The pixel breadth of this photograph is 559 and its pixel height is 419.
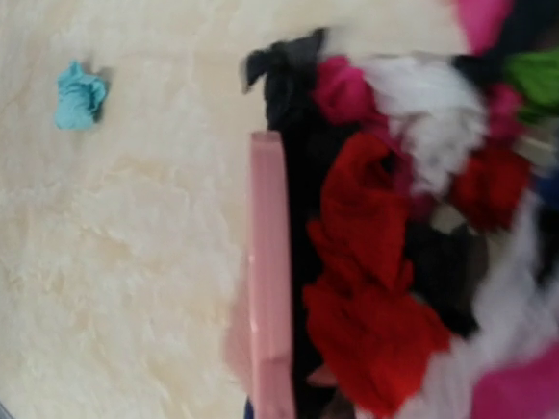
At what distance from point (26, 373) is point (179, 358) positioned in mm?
182

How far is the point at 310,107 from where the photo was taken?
186mm

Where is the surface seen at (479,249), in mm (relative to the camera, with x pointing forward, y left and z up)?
(165, -70, -14)

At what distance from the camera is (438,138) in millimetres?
161

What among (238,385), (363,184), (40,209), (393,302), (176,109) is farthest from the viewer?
(40,209)

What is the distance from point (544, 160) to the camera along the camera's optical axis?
0.151m

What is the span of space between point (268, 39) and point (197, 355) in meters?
0.159

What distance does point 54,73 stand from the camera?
1.095ft

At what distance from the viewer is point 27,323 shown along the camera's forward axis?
34.7 centimetres

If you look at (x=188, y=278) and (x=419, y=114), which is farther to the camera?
(x=188, y=278)

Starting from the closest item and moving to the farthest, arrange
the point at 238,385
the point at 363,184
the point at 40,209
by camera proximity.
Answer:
the point at 363,184 → the point at 238,385 → the point at 40,209

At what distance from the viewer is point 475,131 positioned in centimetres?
15.6

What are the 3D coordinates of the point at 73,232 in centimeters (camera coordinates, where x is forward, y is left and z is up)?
(31.0, 13.6, -1.5)

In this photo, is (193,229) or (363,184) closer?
(363,184)

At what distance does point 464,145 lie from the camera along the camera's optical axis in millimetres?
157

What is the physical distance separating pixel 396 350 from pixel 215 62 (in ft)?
0.553

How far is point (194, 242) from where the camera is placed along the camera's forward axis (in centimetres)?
24.5

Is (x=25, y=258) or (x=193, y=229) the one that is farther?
(x=25, y=258)

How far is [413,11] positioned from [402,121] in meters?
0.049

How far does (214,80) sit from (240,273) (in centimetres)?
9.7

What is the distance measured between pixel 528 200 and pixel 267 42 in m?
0.140

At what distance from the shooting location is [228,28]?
0.777ft

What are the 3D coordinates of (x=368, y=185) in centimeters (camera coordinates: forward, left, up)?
(16.6, -3.0, 0.8)
